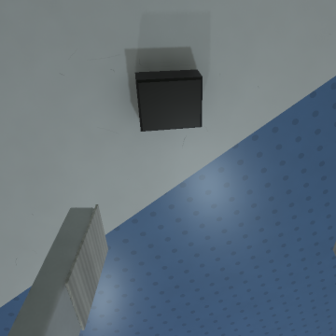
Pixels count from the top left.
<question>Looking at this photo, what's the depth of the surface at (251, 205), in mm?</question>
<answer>about 295mm</answer>
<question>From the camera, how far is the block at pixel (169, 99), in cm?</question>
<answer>about 20.9cm</answer>
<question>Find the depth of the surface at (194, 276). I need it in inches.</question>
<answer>about 13.3in</answer>
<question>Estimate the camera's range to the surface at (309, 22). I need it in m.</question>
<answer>about 0.211m</answer>
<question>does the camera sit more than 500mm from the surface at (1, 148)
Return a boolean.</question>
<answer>false</answer>
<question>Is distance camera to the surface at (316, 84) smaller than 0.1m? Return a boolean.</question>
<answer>false</answer>
